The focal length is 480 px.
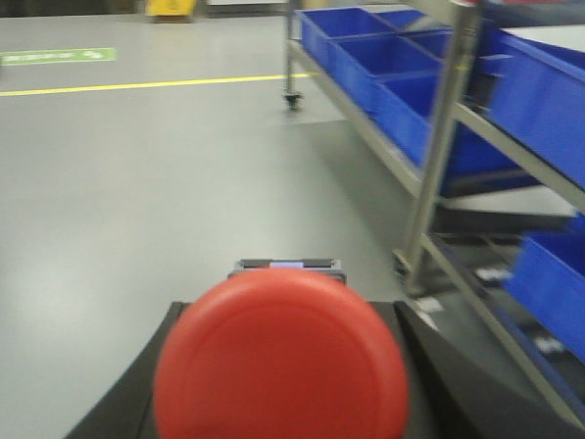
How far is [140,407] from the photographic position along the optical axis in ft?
0.267

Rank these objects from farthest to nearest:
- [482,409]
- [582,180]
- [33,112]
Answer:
[33,112], [582,180], [482,409]

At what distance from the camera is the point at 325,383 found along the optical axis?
3.12 inches

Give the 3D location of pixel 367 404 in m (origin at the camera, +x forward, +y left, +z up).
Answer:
(0.078, -0.012, -0.029)

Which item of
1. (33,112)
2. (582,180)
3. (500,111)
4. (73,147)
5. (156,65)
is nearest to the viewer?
(582,180)

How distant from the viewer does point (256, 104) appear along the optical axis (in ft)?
9.082

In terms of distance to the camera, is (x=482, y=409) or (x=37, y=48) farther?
(x=37, y=48)

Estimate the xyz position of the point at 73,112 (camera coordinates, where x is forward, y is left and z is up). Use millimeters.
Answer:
(2586, 1167, 574)

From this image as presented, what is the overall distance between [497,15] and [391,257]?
880 millimetres

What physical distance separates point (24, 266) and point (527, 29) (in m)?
1.648

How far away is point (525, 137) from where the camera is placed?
3.160ft

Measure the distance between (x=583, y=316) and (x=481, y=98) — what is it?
534mm

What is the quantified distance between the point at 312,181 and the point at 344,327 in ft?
6.707

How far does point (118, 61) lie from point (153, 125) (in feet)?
3.476

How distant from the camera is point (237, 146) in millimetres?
2351

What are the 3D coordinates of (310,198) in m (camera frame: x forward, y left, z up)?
(2.009, -0.072, 0.087)

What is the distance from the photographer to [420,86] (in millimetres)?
1715

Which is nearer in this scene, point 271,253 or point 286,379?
point 286,379

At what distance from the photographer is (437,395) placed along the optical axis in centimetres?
8.7

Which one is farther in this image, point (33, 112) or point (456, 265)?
point (33, 112)

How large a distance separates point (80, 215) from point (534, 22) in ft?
5.310

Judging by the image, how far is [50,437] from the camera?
45.66 inches

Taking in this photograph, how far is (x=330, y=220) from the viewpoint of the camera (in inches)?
74.32
